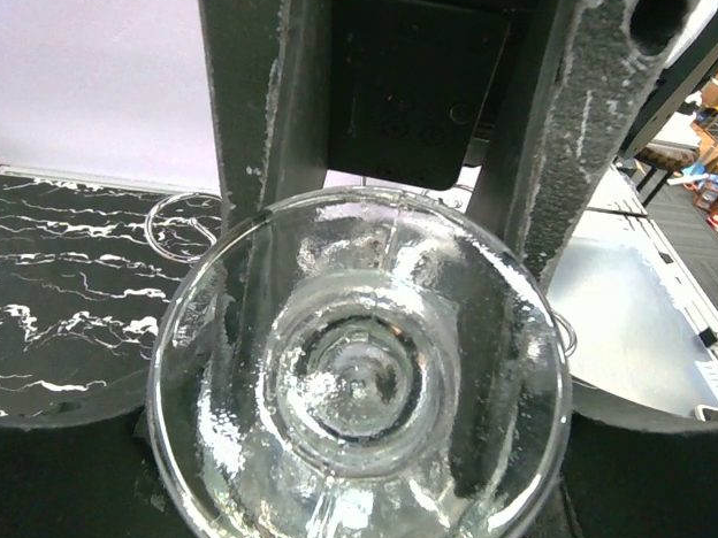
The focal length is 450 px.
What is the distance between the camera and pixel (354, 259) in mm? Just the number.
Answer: 71
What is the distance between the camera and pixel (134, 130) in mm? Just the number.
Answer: 739
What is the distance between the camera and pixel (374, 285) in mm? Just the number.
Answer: 69
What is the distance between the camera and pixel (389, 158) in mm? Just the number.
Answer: 128
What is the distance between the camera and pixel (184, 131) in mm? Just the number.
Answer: 749
